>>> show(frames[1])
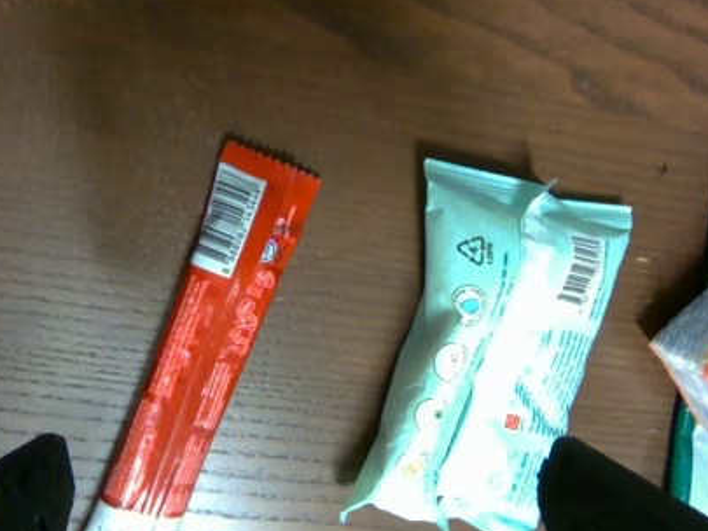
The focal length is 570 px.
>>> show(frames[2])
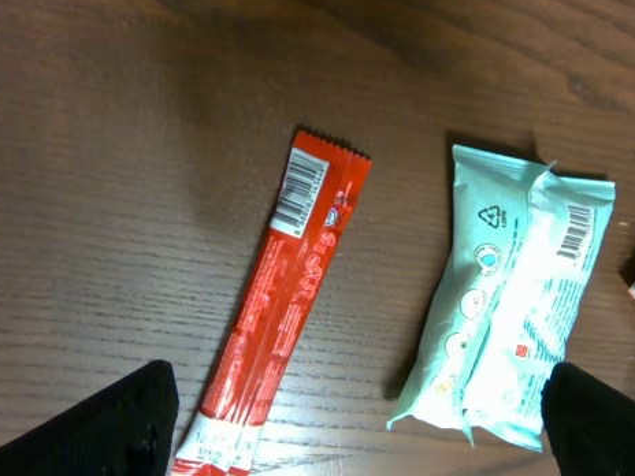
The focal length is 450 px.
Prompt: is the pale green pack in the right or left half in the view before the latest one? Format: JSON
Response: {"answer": "right"}

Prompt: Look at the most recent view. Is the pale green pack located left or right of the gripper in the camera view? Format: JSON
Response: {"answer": "right"}

